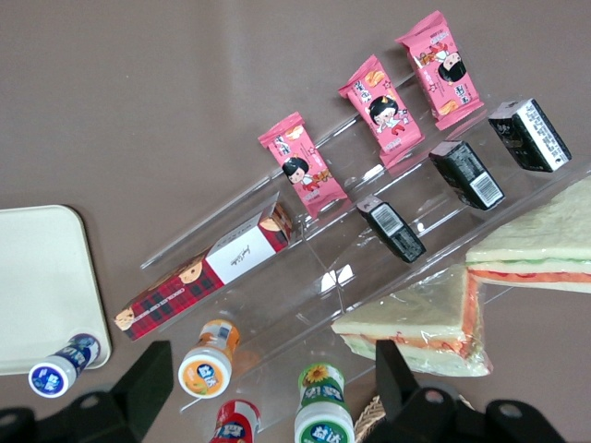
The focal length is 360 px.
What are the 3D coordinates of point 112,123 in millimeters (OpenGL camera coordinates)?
(-262, 139, -495)

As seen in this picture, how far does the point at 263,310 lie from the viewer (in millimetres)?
541

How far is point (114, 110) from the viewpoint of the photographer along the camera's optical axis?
1.612 ft

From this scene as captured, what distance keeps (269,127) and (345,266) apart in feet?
0.74

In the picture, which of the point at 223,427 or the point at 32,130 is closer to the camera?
the point at 223,427

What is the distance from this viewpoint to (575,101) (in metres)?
0.47

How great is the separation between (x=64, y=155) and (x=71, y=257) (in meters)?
0.15

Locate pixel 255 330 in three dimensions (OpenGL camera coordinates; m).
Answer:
(-0.068, -0.168, -0.547)

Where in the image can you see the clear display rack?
(369, 268)

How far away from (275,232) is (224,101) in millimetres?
206

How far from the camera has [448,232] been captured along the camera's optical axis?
511 mm

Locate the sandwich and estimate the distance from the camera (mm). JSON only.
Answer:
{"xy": [420, 323], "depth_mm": 303}

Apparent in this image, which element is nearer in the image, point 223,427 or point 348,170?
point 223,427

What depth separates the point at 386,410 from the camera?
0.397 feet

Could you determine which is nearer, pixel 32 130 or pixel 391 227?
pixel 391 227

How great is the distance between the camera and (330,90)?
47.7cm

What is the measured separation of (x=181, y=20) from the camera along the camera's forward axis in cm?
46.5

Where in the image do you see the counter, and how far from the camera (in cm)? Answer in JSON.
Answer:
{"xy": [166, 101], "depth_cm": 48.7}

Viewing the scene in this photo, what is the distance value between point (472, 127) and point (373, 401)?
425 millimetres

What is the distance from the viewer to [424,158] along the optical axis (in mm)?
478
